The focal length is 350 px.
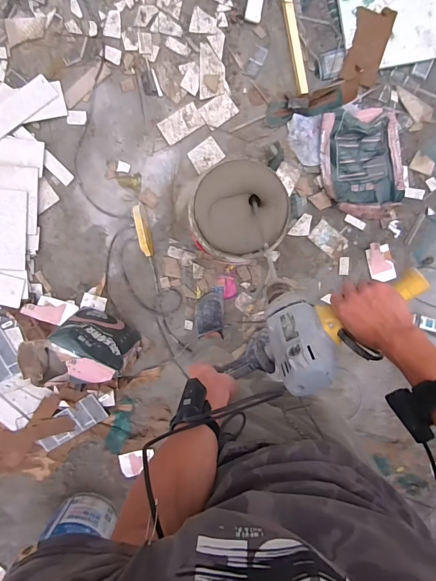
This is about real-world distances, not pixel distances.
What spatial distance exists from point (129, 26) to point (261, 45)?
516mm

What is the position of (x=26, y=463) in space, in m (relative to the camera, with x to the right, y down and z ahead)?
(-0.803, 0.725, 1.464)

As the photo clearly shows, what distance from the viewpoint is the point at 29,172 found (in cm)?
134.7

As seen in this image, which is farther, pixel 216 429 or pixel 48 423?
pixel 48 423

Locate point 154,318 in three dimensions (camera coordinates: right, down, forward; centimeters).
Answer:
(-26.7, 11.6, 146.3)

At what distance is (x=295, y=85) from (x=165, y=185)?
660 millimetres

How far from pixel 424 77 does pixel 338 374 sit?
1312 millimetres

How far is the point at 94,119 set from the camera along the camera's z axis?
1.373 metres

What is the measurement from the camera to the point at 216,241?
1.098m

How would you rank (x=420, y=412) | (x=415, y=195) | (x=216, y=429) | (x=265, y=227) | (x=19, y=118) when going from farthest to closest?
(x=415, y=195), (x=19, y=118), (x=265, y=227), (x=216, y=429), (x=420, y=412)

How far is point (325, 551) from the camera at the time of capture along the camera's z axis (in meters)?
0.284

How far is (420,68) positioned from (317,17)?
481 mm

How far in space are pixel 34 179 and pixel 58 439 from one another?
3.464 ft

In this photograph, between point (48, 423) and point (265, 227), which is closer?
point (265, 227)

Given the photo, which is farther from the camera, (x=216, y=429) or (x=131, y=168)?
(x=131, y=168)

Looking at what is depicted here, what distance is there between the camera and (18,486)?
4.871ft

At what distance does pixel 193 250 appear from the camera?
1.446m

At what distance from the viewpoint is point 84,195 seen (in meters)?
1.392

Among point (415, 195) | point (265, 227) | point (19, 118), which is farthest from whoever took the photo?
point (415, 195)

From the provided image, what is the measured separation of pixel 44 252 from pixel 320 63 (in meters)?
1.350

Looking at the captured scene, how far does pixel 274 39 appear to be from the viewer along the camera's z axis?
1.385 m

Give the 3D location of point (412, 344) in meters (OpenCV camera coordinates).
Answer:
(0.260, 0.072, 0.466)

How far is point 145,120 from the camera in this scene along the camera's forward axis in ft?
4.574
